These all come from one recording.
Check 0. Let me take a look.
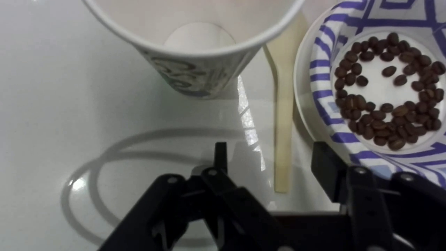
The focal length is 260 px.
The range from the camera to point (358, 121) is 0.204 metres.
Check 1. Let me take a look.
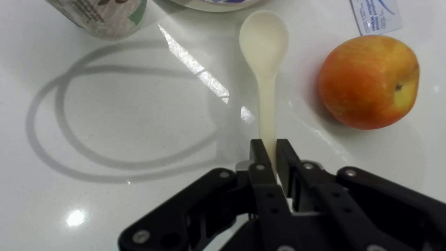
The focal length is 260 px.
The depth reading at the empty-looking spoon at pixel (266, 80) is 0.187 metres.
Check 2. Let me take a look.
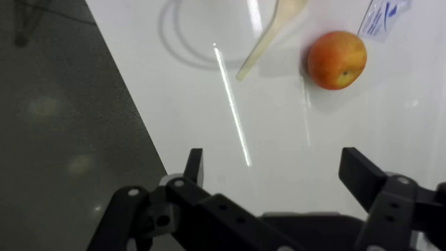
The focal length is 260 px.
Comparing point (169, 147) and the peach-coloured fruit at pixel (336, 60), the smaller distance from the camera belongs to the peach-coloured fruit at pixel (336, 60).
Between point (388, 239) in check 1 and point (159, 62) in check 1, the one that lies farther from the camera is point (159, 62) in check 1.
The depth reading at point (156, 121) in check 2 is 0.384 metres.
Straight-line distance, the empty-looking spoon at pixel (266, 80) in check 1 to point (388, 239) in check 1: 0.132 metres.
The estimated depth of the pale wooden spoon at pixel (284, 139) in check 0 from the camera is 0.197 metres.
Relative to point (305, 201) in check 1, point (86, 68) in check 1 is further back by 0.086 metres.
